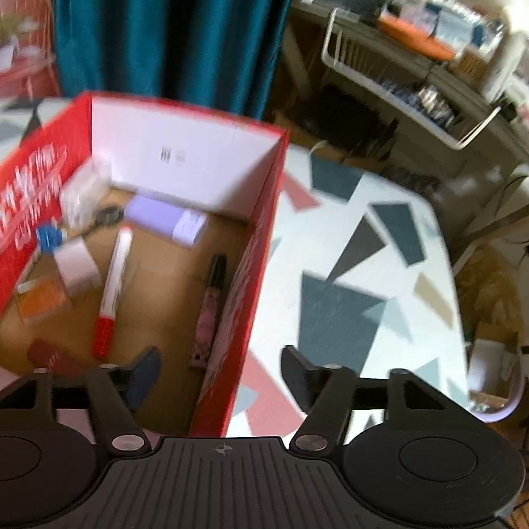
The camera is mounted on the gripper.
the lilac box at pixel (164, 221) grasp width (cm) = 3.6
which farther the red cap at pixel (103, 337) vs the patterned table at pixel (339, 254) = patterned table
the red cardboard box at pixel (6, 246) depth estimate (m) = 0.224
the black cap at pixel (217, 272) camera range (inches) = 11.7
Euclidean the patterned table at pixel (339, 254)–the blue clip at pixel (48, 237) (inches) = 13.1
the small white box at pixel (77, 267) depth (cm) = 26.9
